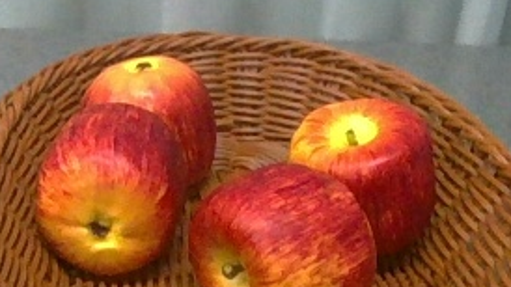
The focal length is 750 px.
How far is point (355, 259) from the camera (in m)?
0.271
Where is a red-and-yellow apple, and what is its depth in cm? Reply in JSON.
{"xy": [114, 170], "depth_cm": 30.1}
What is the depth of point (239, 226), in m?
0.269
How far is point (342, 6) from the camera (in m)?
0.645
